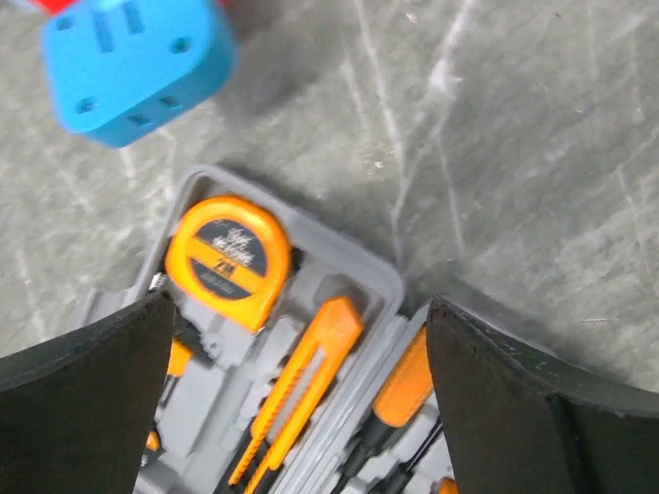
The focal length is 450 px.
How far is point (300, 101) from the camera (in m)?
0.219
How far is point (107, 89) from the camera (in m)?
0.148
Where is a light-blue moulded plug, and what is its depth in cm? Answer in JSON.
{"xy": [138, 54], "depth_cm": 14.5}
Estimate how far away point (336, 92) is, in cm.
21.4
